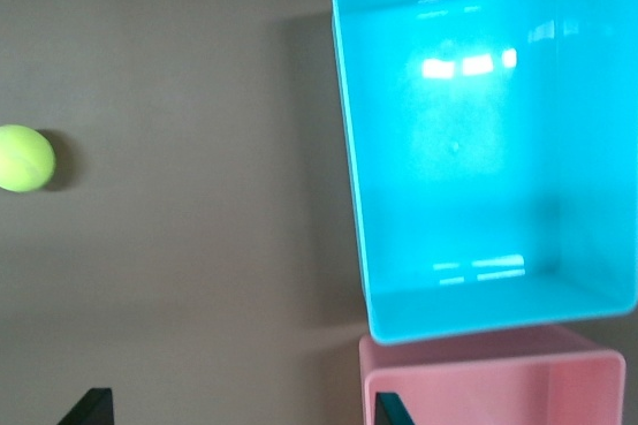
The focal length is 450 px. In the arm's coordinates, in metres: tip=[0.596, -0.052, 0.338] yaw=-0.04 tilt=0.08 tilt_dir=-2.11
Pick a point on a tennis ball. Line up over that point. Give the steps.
Tennis ball: pixel (16, 157)
Where the gripper would land: (276, 235)
Offset right in the picture ~ -0.254 m
Offset up in the picture ~ 0.089 m
Picture right, in the arm's axes = (cos(yaw), sin(yaw)) = (cos(-0.04), sin(-0.04)) = (0.999, -0.040)
Picture up, in the arm's axes = (-sin(yaw), cos(yaw)) = (0.040, 0.999)
Move = offset right * picture right + offset up * picture up = -0.254 * (0.999, -0.040) + 0.089 * (0.040, 0.999) = (-0.250, 0.099) m
Target = tip + move = (0.596, -0.052) + (-0.250, 0.099) = (0.346, 0.047) m
Length of the move = sqrt((-0.250)**2 + 0.099**2) = 0.269 m
Already lined up (within 0.02 m)? 0.269 >= 0.02, so no
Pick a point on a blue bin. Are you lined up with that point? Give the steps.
Blue bin: pixel (490, 75)
Where the gripper would land: (276, 235)
Offset right in the picture ~ 0.221 m
Offset up in the picture ~ 0.167 m
Picture right, in the arm's axes = (cos(yaw), sin(yaw)) = (cos(-0.04), sin(-0.04)) = (0.999, -0.040)
Picture up, in the arm's axes = (-sin(yaw), cos(yaw)) = (0.040, 0.999)
Move = offset right * picture right + offset up * picture up = 0.221 * (0.999, -0.040) + 0.167 * (0.040, 0.999) = (0.227, 0.158) m
Target = tip + move = (0.596, -0.052) + (0.227, 0.158) = (0.823, 0.106) m
Length of the move = sqrt(0.227**2 + 0.158**2) = 0.277 m
Lined up (within 0.02 m)? 0.277 >= 0.02, so no
